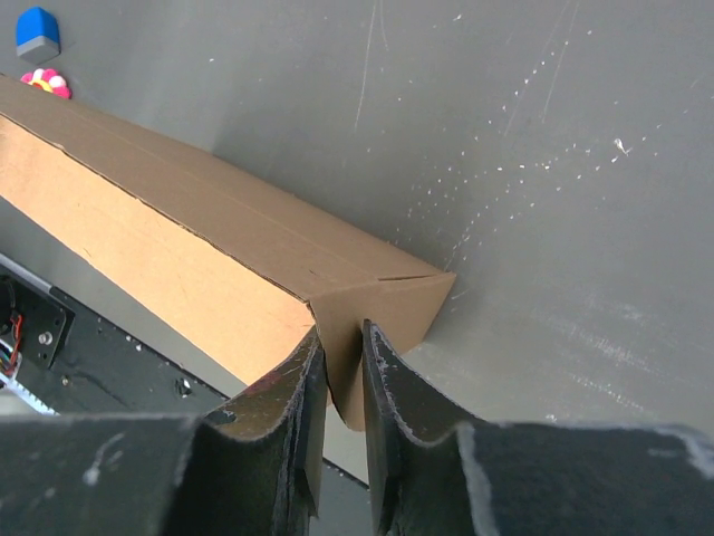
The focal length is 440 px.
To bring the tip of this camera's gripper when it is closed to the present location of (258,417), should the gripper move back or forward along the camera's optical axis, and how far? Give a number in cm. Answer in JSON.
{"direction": "back", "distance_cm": 7.5}

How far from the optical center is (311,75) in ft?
1.272

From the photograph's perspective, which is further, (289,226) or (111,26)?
(111,26)

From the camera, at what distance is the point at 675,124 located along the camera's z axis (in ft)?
0.957

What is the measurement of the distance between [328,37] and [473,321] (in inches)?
10.82

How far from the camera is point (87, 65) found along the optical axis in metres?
0.485

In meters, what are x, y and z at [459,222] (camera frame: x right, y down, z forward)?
(0.079, -0.038, 0.337)

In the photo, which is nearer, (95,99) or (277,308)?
(277,308)

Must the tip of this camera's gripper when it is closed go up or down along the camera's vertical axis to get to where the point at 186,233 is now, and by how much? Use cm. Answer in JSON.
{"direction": "up", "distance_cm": 3.6}

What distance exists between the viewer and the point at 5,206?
0.520 m

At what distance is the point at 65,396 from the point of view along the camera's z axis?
457mm

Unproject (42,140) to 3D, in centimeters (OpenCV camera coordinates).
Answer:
(-16.4, -6.9, 22.5)

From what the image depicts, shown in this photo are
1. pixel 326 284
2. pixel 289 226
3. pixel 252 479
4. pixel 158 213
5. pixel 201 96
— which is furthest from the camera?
pixel 201 96

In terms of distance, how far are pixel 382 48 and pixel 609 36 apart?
171 millimetres

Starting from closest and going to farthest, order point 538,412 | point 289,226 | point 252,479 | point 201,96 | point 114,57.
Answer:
point 252,479 < point 289,226 < point 538,412 < point 201,96 < point 114,57

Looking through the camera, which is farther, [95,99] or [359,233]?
[95,99]

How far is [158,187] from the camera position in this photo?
0.720 ft

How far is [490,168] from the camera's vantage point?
331mm

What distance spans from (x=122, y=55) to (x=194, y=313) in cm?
41.9

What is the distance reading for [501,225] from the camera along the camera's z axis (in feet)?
1.071

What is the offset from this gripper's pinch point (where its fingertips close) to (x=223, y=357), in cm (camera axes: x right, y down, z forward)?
(-5.2, 1.6, 3.4)

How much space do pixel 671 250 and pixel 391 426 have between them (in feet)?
0.987

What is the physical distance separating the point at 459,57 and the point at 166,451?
37.4 centimetres

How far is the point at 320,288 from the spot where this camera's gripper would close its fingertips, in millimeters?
17

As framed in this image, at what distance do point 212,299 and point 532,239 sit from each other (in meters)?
0.236

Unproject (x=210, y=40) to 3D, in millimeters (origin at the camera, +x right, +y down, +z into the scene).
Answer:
(-145, -228, 428)

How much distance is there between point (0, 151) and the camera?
24.4 cm
